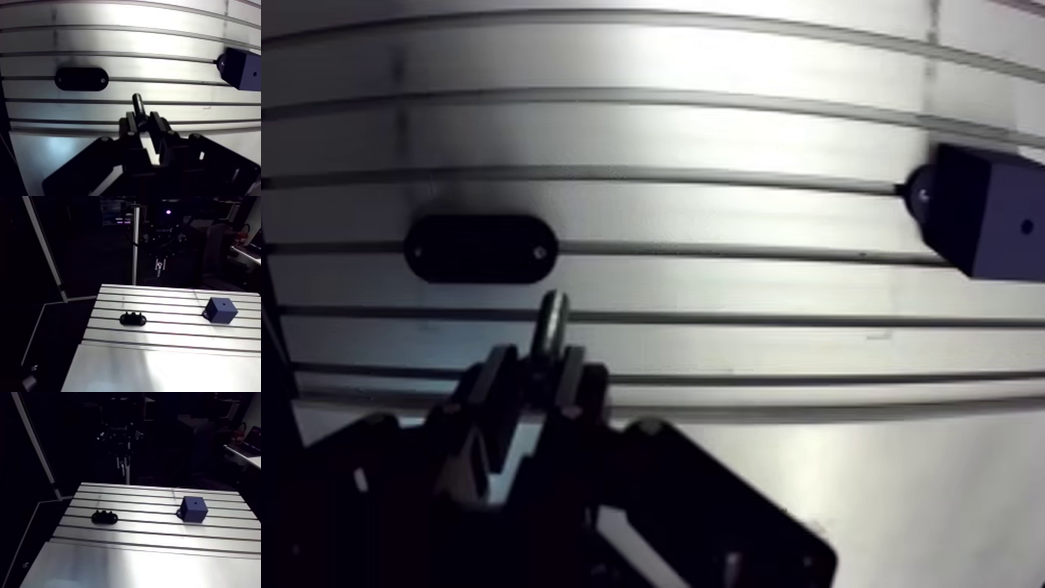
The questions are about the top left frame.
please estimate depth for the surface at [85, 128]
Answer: 42.7 cm.
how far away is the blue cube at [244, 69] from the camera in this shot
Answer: 34.5 cm.
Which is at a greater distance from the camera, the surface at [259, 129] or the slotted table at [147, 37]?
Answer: The surface at [259, 129].
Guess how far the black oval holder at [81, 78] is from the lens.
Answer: 36.2 cm.
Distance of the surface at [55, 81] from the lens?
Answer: 36.3 cm.
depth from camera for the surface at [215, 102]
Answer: 45.5 cm.
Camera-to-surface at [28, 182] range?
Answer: 45.5 cm.
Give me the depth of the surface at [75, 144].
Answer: 42.4 cm.
